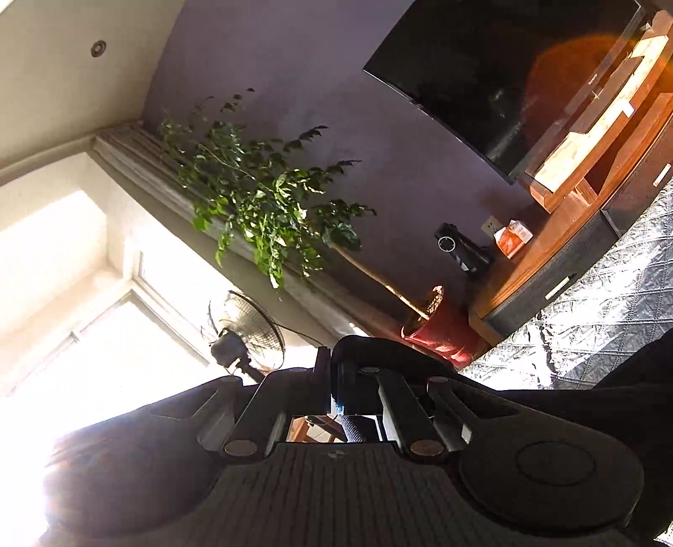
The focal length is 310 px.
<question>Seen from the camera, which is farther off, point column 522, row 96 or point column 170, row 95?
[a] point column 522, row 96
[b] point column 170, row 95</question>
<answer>[b]</answer>
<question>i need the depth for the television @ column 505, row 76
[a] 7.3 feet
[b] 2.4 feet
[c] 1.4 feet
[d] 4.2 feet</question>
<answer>[b]</answer>
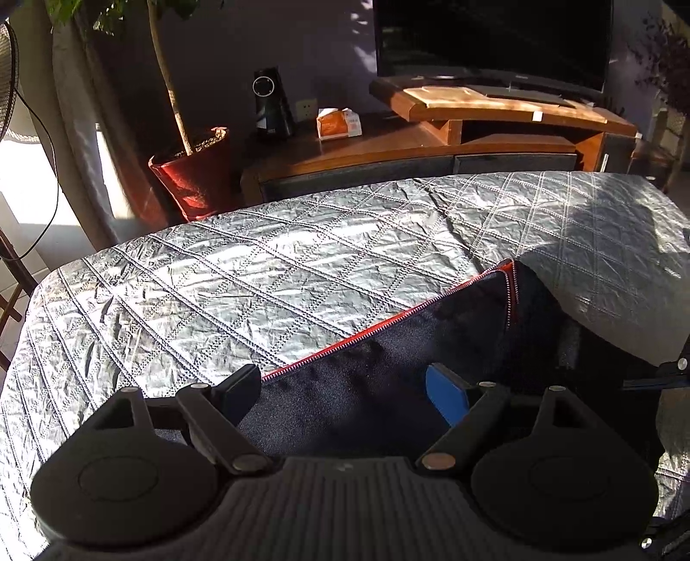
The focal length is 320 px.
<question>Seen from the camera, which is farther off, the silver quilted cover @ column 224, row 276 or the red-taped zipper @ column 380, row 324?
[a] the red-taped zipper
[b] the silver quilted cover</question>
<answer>[b]</answer>
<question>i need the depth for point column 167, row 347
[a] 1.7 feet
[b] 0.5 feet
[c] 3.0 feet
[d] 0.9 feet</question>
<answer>[d]</answer>
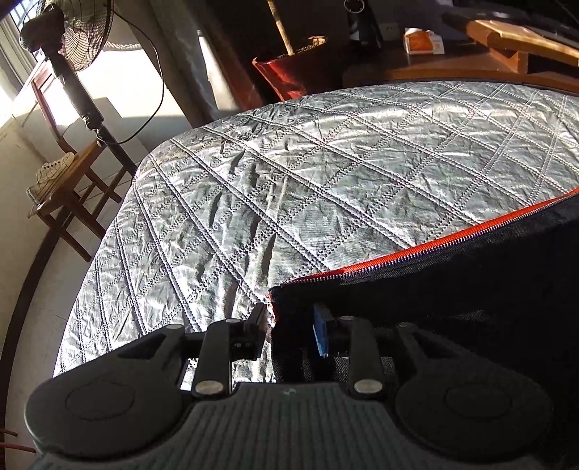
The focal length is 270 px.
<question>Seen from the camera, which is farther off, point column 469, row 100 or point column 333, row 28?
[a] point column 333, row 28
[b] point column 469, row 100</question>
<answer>[a]</answer>
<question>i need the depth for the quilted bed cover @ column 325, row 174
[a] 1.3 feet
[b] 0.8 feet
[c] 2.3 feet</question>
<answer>[b]</answer>
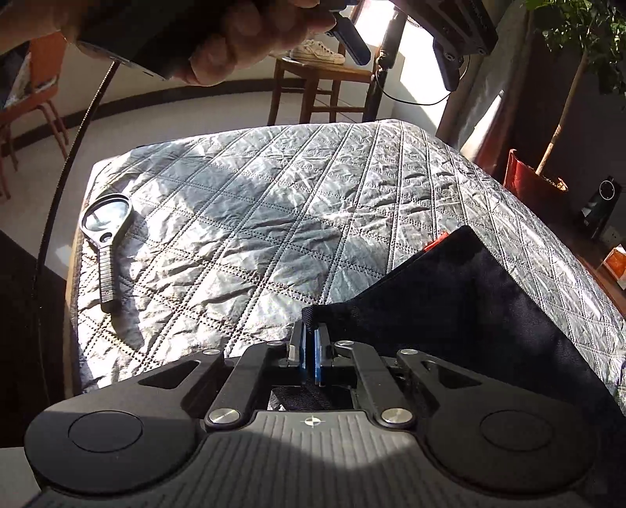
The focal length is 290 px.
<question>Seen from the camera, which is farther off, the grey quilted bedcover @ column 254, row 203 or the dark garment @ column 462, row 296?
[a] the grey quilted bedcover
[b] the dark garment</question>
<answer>[a]</answer>
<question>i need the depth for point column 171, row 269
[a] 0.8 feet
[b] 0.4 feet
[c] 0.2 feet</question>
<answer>[a]</answer>
